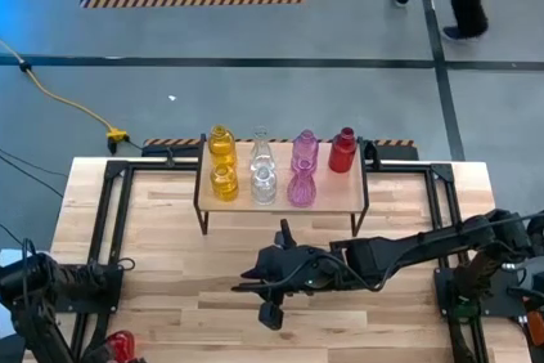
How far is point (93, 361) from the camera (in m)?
0.815
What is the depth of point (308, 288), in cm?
70.0
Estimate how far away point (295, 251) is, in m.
0.633
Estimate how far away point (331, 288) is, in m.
0.681
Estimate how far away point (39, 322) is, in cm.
61.2
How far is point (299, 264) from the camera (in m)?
0.623
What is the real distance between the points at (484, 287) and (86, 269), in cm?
86.8
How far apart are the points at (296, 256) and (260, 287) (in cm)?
12.9
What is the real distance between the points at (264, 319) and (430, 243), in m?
0.295
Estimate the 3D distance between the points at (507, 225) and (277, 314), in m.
0.410
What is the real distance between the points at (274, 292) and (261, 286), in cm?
2.6
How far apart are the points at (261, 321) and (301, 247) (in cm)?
15.2
